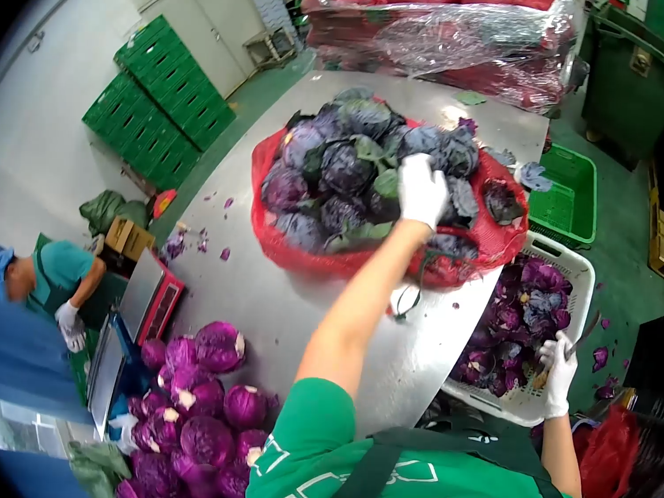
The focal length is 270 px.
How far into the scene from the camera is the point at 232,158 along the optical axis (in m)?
0.984

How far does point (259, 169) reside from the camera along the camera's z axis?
702mm

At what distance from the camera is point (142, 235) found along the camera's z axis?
2.004 meters

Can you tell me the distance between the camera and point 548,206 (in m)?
1.163

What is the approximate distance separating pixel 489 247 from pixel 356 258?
0.302 meters

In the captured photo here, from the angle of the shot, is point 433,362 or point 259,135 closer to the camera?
point 433,362

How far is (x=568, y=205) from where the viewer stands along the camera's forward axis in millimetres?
1094

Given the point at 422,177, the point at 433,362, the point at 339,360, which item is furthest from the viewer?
the point at 433,362

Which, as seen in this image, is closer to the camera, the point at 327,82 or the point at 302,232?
the point at 302,232

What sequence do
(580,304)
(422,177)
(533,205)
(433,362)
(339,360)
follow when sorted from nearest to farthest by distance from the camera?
(339,360)
(422,177)
(433,362)
(580,304)
(533,205)

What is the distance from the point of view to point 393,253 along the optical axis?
1.207ft

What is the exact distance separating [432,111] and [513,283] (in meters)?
0.639

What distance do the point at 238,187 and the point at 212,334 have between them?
1.738 feet

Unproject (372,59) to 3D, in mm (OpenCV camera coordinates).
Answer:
(144, -810, 945)

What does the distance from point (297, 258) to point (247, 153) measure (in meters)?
0.614

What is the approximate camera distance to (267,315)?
25.87 inches

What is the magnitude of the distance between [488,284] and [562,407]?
327 millimetres

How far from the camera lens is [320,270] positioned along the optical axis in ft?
1.820

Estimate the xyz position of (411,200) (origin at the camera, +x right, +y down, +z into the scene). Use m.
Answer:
(0.121, -0.076, 0.401)

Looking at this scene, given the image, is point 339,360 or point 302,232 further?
point 302,232

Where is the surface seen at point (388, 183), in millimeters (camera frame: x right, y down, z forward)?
(113, -134, 535)

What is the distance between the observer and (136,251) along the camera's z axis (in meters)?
1.892

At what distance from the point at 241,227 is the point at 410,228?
1.929ft
